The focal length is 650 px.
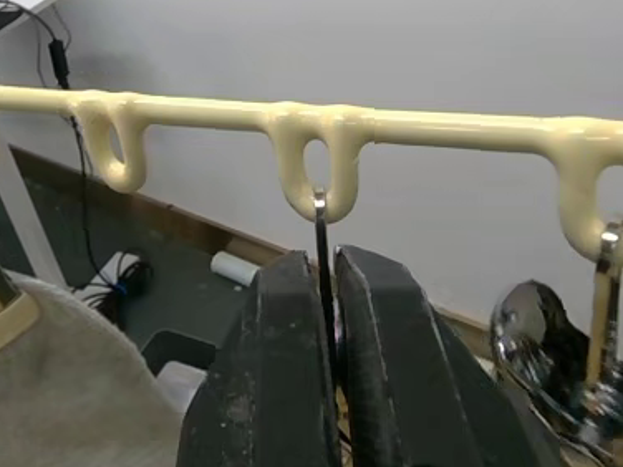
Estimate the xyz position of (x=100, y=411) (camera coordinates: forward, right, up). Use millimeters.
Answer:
(203, -67, -56)

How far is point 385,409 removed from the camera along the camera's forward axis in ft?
0.216

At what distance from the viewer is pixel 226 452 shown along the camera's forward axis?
63mm

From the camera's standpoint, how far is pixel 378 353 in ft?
0.239

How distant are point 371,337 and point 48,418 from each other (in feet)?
0.490

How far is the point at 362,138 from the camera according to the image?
10.9 cm

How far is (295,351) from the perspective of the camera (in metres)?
0.072

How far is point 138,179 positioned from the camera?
140mm

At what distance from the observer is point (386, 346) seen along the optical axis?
0.073 m

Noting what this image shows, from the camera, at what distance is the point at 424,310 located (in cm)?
8.0

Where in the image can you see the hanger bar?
(451, 126)

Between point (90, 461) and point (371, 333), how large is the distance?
0.539ft

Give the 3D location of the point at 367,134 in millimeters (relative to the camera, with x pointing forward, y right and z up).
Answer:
(108, 9, 16)

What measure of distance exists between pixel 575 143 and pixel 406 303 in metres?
0.039
